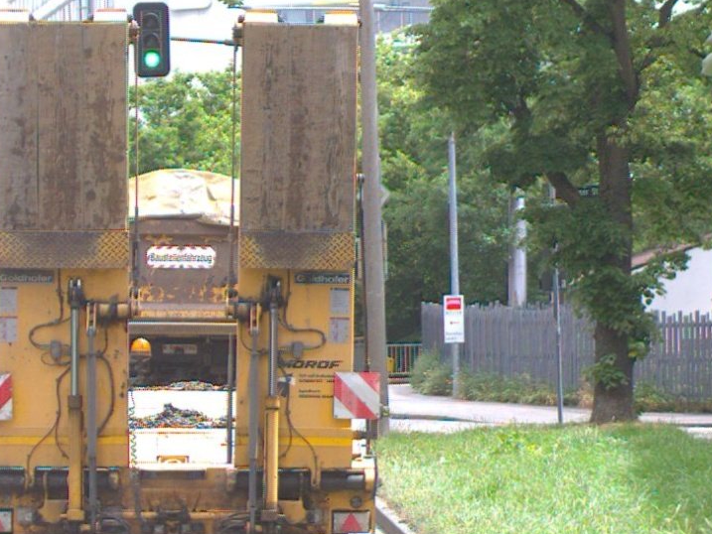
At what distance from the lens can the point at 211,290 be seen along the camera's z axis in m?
31.7

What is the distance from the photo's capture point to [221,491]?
20.7 m

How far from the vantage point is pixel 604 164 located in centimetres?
4606

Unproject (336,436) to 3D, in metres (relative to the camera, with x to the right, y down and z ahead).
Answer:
(-0.12, 1.02, 20.59)

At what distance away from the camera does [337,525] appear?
20.6 m

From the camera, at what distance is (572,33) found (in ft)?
142

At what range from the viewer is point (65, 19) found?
20364 millimetres

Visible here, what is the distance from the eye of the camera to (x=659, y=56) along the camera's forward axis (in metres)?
44.7

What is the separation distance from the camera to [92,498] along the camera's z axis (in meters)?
20.4

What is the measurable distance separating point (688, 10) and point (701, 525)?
25128mm

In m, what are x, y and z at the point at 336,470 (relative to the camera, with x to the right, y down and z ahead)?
(-0.12, 1.23, 20.57)

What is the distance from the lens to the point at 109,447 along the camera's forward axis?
20.6m

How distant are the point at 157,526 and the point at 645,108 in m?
25.2

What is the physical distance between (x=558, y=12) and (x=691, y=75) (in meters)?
3.31

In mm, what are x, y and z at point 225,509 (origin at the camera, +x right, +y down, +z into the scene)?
(-793, 1469, 20675)
